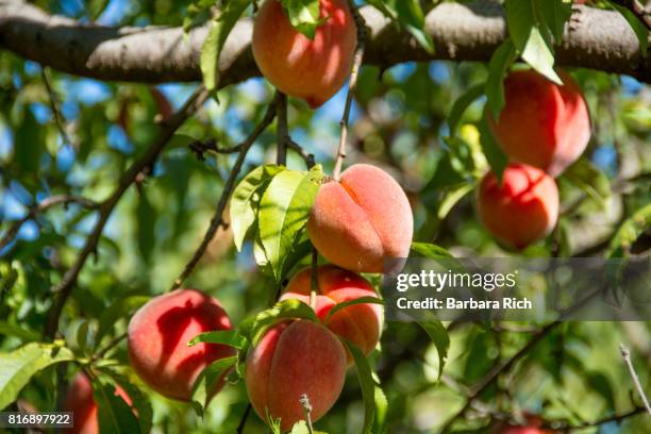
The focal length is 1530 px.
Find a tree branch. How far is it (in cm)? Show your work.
Location: (112, 203)
Opposite edges: (44, 333), (201, 86)
Size in the image = sqrt((201 - 44)^2 + (333 - 86)^2) = 293 px
Real size: about 21.7 cm
Distance = focal length * real size / size in the image = 1530 * 21.7 / 293 = 113.3 cm
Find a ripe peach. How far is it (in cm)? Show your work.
Location: (172, 339)
Opposite edges: (152, 388), (200, 291)
Size in the image = sqrt((200 - 152)^2 + (388 - 291)^2) = 108 px
Real size: about 7.0 cm
Distance = focal length * real size / size in the image = 1530 * 7.0 / 108 = 99.2 cm
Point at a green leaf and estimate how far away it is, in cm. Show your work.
Location: (285, 213)
Opposite edges: (273, 276), (300, 172)
Size in the image = sqrt((300 - 273)^2 + (276 - 172)^2) = 107 px
Real size: about 6.2 cm
Distance = focal length * real size / size in the image = 1530 * 6.2 / 107 = 88.7 cm
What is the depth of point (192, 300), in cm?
100.7
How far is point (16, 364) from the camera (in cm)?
97.6
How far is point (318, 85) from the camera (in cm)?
98.1
